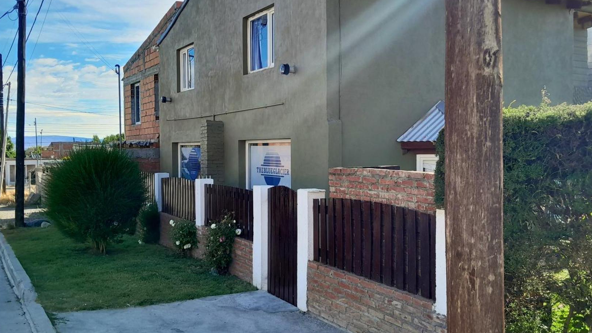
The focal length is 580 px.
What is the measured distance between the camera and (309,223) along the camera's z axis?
7.28 meters

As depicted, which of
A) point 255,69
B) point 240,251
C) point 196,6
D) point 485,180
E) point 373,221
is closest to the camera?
point 485,180

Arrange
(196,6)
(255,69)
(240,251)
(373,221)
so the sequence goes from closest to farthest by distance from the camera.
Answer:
(373,221)
(240,251)
(255,69)
(196,6)

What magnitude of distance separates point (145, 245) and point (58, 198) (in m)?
2.39

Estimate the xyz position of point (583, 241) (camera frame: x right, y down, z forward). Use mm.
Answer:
(2014, 527, 4028)

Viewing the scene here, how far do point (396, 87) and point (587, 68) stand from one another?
5.83m

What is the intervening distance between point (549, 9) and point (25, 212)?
19.3m

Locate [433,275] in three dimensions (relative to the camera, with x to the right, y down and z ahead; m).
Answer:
(1.29, 1.02, 5.40)

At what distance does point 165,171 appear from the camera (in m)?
16.1

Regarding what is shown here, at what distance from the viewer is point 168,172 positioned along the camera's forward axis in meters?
15.8

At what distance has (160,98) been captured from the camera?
15.7 m

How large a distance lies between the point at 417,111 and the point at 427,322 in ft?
17.4

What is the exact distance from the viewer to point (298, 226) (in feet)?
24.5

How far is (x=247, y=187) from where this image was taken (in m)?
11.9

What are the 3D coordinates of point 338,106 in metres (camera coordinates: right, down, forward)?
(0.69, -0.96, 9.21)

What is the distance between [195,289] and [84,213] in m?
4.01

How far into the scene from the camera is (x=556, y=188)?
418 centimetres

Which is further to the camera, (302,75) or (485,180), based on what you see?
(302,75)

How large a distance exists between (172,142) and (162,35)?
9.79 feet

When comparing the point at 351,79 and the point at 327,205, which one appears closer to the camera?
the point at 327,205

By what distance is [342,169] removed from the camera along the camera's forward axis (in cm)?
680

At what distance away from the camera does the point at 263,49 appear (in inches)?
441
